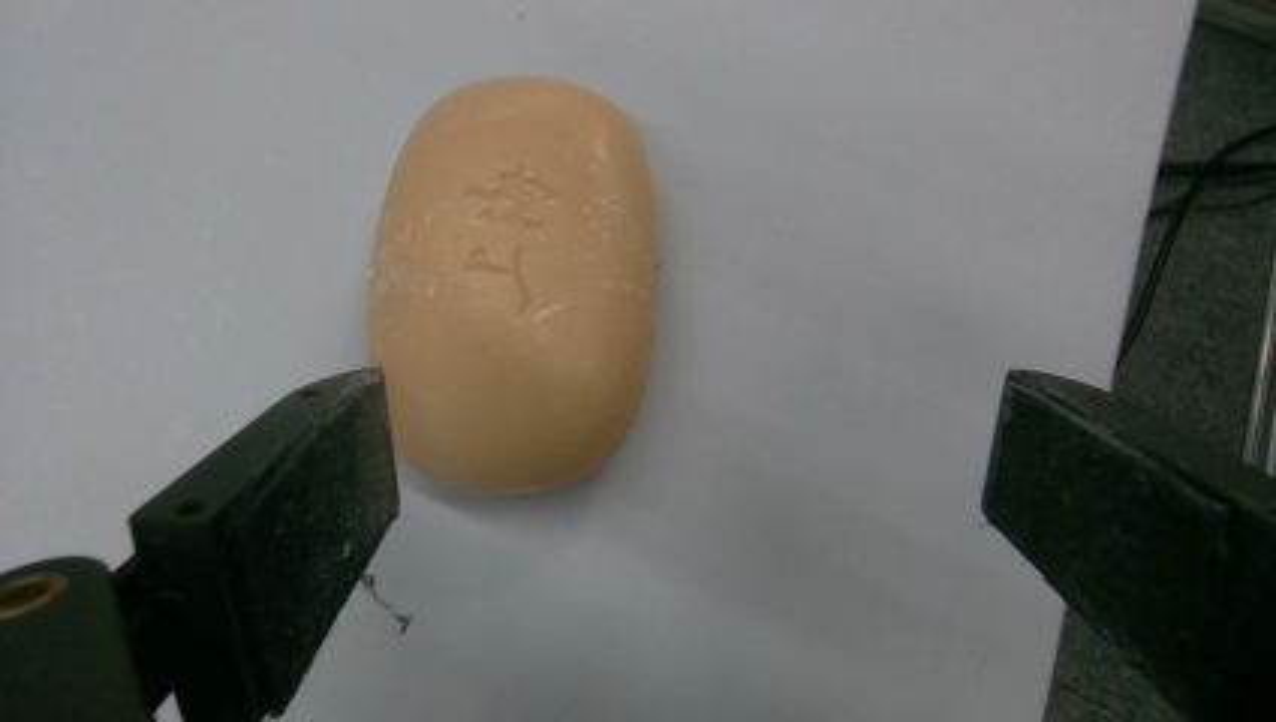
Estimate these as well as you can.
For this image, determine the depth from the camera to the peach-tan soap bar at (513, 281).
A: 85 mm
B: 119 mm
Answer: B
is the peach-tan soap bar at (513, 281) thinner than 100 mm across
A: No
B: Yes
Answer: B
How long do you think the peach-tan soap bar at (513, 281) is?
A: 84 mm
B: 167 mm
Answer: A
